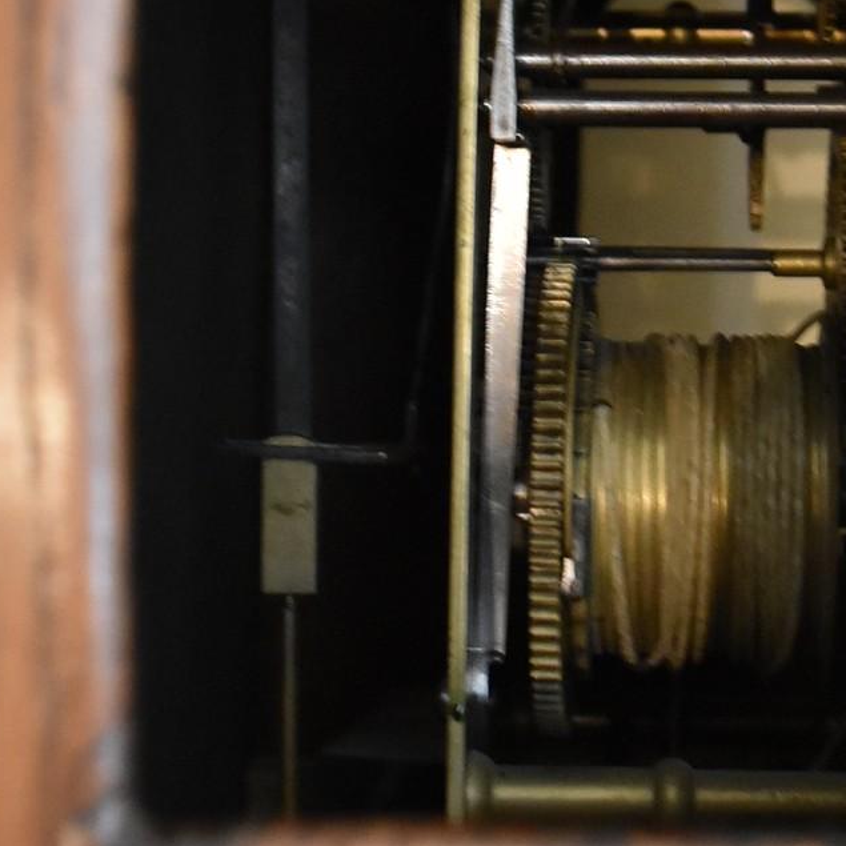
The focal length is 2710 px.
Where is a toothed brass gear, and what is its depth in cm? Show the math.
Pixel: (553, 493)
Opposite edges: (548, 732), (560, 260)
Apparent span = √((560 − 548)² + (732 − 260)²) = 472 px
Actual span ≈ 6.3 cm
Depth = focal length × actual span ÷ apparent span = 2710 × 6.3 ÷ 472 = 36.2 cm
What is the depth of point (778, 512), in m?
0.369
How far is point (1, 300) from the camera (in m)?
0.230
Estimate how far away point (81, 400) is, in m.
0.230
